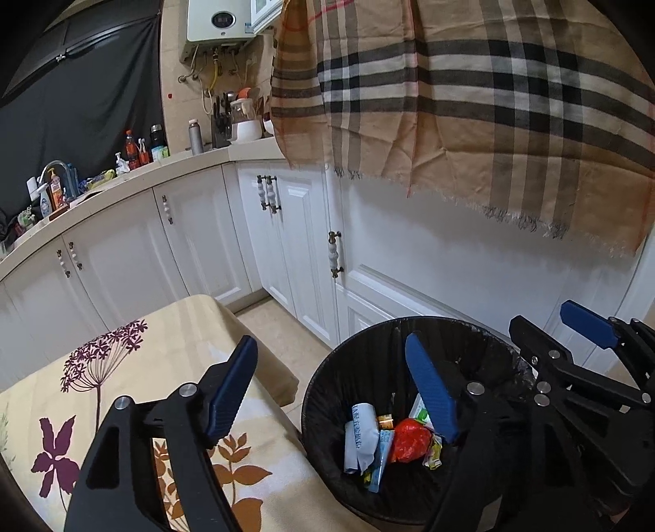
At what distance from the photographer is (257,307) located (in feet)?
4.064

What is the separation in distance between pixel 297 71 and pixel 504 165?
15.24 inches

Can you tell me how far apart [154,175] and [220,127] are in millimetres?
552

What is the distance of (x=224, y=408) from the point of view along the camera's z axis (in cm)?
7.2

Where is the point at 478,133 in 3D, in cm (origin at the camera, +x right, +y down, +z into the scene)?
(15.9, -15.2, 20.5)

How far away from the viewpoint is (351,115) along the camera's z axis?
0.323 metres

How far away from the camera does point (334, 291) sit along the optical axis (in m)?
0.688

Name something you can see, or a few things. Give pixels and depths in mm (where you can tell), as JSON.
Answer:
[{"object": "cream floral cloth", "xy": [123, 389]}, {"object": "plaid scarf", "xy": [491, 102], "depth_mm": 173}, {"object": "white printed wrapper", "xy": [360, 434], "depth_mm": 273}, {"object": "red wrapper", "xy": [409, 444], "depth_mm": 232}, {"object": "black lined trash bin", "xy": [323, 381], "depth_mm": 283}]

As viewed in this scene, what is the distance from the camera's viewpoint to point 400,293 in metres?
0.492

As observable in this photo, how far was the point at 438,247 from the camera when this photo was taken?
37.6cm

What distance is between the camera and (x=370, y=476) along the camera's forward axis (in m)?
0.233

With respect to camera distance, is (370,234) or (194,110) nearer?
(370,234)

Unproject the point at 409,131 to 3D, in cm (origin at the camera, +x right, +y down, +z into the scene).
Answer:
(9.5, -17.4, 25.8)

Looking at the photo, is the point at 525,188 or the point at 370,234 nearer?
the point at 525,188

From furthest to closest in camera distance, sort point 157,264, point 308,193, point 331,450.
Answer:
point 157,264, point 308,193, point 331,450

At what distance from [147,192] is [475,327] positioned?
103.8 cm

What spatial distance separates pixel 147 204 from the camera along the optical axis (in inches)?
28.62

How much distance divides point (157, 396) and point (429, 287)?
428 millimetres
